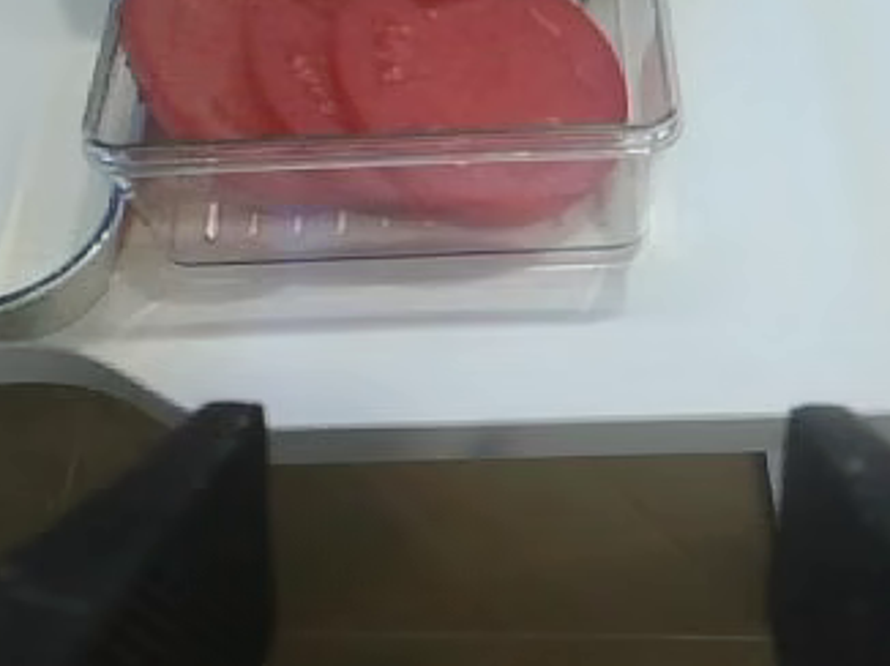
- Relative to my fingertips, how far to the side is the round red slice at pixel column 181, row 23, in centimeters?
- Left by 8.2 centimeters.
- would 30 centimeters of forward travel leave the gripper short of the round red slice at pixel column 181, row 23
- No.
